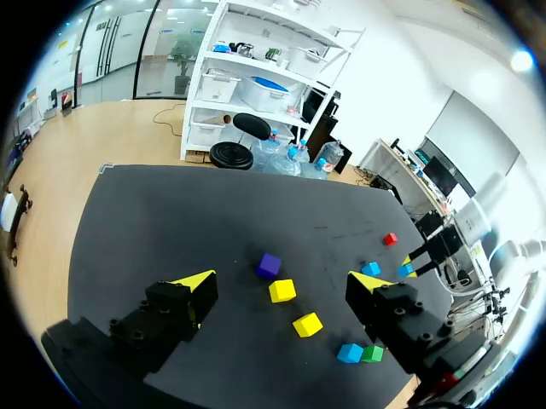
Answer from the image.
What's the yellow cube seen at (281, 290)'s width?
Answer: 3.7 centimeters
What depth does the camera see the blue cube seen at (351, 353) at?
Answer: 20.7 centimeters
